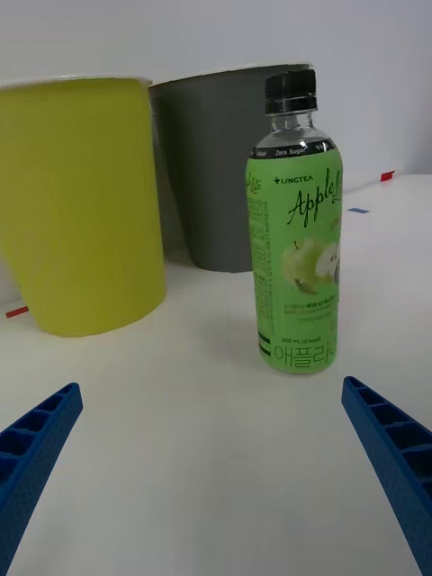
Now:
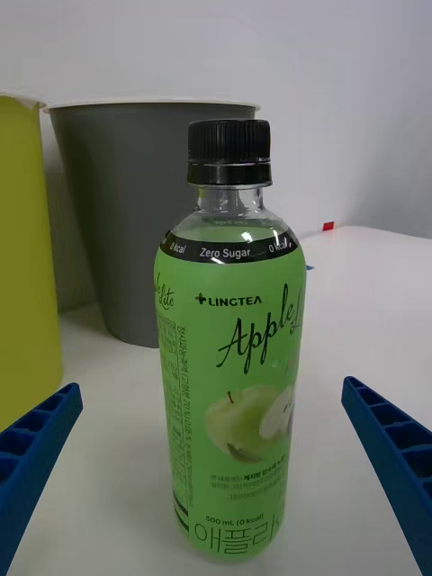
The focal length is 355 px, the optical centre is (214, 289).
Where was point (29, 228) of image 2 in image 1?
[147, 173]
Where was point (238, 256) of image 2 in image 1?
[298, 153]
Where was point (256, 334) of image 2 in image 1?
[310, 200]
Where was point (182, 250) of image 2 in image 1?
[264, 154]
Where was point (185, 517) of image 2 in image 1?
[268, 345]
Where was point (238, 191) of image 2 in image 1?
[296, 115]
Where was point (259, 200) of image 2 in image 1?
[310, 120]
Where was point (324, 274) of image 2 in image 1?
[379, 216]
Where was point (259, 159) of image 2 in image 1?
[309, 93]
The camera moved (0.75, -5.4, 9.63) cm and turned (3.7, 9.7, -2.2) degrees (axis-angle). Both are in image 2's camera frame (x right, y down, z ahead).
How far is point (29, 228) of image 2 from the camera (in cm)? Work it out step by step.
Match in image 1: (147, 173)
Lens distortion: small
With the camera's turn undone = (147, 173) rotated by (-3.7, -9.7, 2.2) degrees = (88, 189)
Shift in x = 88 - 29 = 59 px
Pixels from centre = 88 - 214 = -126 px
Depth = (focal length * move right - pixels from centre * move ahead) / shift = (355 * 0.75 - (-126) * 9.63) / 59 = (266.25 - (-1213.38)) / 59 = 1479.63 / 59 = 25.1 cm
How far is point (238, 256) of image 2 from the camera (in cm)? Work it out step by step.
Match in image 1: (298, 153)
Lens distortion: small
With the camera's turn undone = (298, 153) rotated by (-3.7, -9.7, 2.2) degrees = (240, 184)
Shift in y = 184 - 256 = -72 px
Pixels from centre = 184 - 289 = -105 px
Depth = (focal length * move down - pixels from centre * move ahead) / shift = (355 * (-5.4) - (-105) * 9.63) / (-72) = (-1917 - (-1011.15)) / (-72) = -905.85 / (-72) = 12.6 cm
